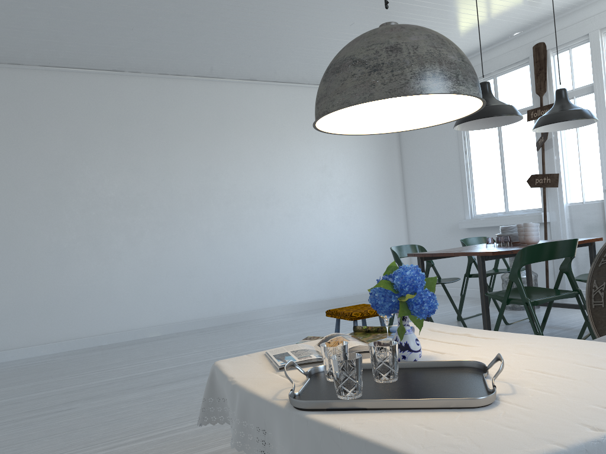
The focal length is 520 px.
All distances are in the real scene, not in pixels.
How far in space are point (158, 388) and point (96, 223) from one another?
3226 mm

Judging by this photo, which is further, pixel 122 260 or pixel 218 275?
pixel 218 275

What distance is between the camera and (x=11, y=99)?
656 centimetres

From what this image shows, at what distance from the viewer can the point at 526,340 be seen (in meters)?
2.04

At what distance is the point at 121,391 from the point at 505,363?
371cm

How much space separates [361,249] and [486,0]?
14.2 feet

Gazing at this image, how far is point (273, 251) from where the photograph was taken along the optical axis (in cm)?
819

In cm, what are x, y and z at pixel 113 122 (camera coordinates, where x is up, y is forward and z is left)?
(155, 714, 257)

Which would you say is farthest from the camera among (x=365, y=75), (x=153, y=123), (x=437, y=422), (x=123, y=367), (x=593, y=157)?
(x=153, y=123)

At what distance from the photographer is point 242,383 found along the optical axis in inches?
71.6

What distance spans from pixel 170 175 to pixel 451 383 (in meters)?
6.48

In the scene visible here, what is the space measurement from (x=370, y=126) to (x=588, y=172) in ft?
17.8

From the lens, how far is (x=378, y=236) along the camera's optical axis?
9.17 metres

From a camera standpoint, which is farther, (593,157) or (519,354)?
(593,157)

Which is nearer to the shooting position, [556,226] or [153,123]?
[556,226]

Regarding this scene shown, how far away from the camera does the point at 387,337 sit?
2.22 m

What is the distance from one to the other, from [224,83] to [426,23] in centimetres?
309

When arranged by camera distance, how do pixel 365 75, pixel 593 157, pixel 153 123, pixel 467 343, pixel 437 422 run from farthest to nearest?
pixel 153 123
pixel 593 157
pixel 467 343
pixel 365 75
pixel 437 422

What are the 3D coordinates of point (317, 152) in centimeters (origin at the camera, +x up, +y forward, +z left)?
(138, 865, -24)

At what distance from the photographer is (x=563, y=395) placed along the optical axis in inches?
55.1

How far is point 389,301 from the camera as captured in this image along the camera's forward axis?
1.79m

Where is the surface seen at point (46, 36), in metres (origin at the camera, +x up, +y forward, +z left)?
(2.23, 5.84, 2.85)

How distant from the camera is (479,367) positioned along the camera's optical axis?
169 centimetres
